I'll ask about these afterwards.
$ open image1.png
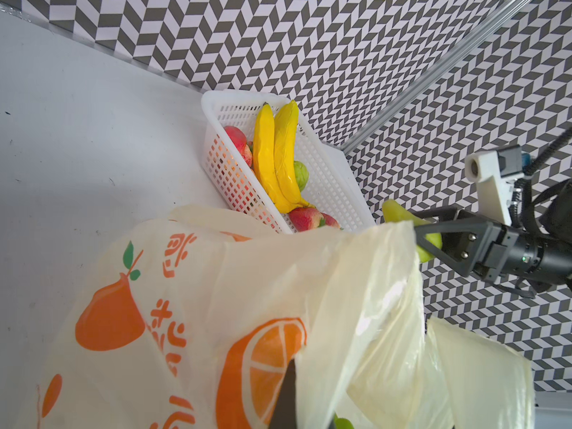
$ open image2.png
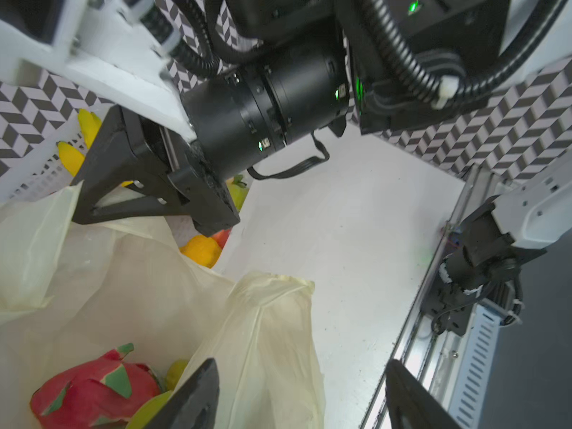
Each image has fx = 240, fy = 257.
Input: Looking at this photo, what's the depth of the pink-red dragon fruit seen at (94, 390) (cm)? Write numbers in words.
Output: twenty-four centimetres
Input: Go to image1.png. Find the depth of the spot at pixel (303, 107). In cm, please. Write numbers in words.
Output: seventy centimetres
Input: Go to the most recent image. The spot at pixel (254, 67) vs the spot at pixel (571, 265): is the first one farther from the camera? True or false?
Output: false
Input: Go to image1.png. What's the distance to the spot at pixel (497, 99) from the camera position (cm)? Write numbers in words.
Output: sixty-six centimetres
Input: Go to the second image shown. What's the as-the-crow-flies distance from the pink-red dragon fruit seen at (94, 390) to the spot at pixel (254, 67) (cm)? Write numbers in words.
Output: thirty-one centimetres
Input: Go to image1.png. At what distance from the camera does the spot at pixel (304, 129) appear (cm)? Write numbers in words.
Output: fifty-three centimetres
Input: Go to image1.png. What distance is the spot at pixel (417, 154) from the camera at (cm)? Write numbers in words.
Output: seventy-nine centimetres
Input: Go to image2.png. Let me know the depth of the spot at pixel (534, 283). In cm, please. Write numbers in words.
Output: forty-two centimetres
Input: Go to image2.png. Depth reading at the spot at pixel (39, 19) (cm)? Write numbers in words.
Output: nine centimetres
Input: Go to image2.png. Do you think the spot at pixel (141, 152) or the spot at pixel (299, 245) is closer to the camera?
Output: the spot at pixel (141, 152)
